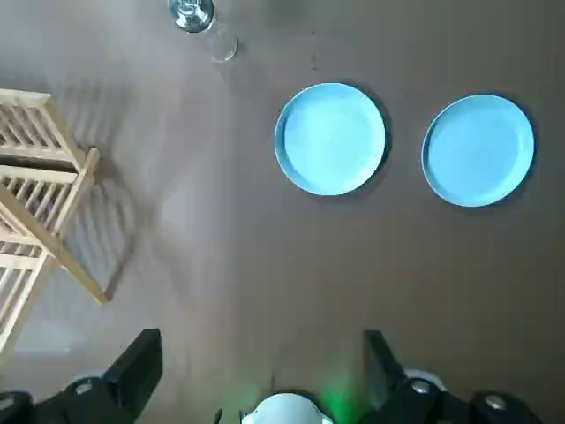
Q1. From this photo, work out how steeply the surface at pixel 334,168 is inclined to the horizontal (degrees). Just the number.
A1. 1

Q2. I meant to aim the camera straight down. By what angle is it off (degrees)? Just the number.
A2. 12

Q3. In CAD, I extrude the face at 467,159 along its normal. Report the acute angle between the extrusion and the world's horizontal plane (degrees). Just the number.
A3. 89

